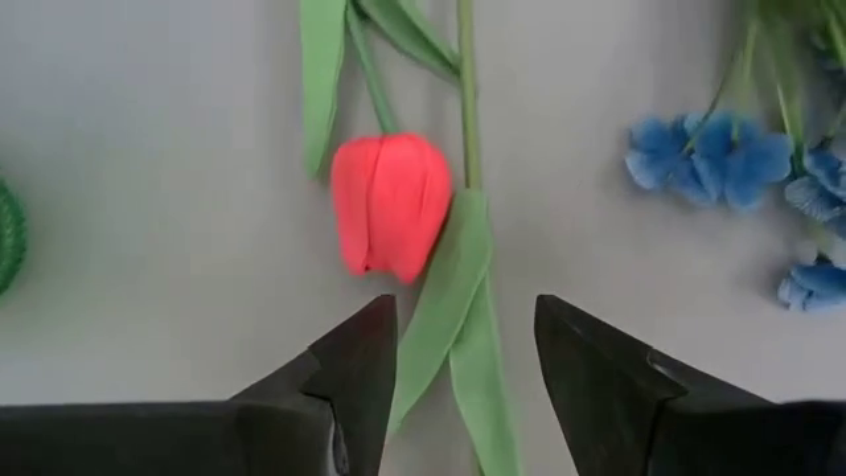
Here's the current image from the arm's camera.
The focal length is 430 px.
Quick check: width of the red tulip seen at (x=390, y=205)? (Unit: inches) Somewhere near 1.3 in.
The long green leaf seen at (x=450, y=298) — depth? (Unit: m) Around 0.138 m.
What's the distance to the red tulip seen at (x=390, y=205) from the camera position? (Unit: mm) It's roughly 123 mm from the lens.
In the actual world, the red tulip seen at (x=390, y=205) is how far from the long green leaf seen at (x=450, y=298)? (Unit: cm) ~3.7 cm
